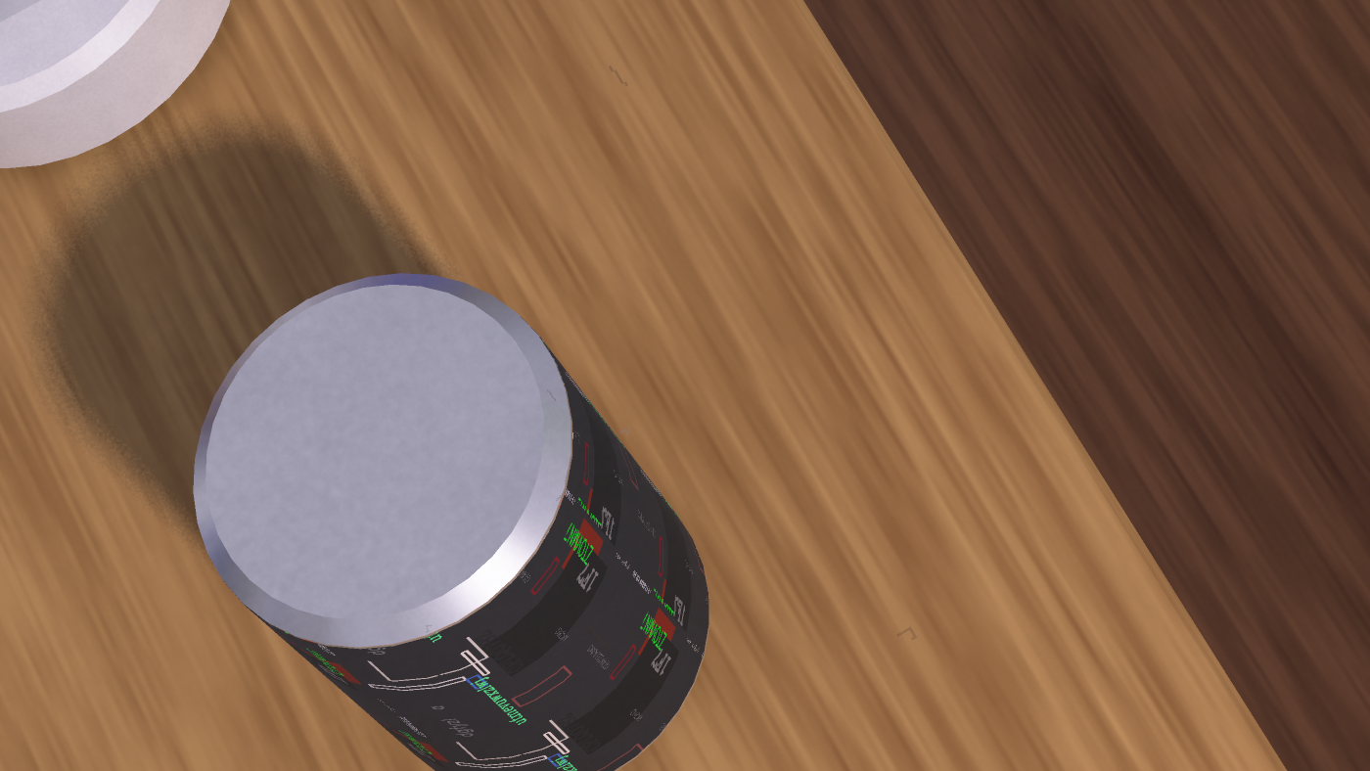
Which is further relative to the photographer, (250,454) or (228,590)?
(228,590)

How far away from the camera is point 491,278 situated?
2.794ft

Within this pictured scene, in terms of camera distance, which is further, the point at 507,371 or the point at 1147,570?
the point at 1147,570

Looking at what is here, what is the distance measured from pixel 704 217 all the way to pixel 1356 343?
0.670m

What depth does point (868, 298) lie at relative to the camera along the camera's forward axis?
32.54 inches

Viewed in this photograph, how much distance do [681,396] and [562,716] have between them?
94mm

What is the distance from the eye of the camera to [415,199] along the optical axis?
86.4 cm

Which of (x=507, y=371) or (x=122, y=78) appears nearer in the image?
(x=507, y=371)

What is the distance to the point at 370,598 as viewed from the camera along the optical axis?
0.708m

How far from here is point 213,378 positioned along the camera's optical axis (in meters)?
0.860

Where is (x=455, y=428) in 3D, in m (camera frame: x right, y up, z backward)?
(-0.042, -0.008, -0.716)

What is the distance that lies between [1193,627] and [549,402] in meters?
0.151

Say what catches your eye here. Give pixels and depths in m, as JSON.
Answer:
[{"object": "can", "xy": [451, 530], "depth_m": 0.709}]

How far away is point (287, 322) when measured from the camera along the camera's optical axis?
0.733 metres

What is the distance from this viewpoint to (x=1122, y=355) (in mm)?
1488

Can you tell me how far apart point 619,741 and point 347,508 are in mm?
99

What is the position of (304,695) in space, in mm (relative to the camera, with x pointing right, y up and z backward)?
(-81, -66, -826)

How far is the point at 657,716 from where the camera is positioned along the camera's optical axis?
0.791m
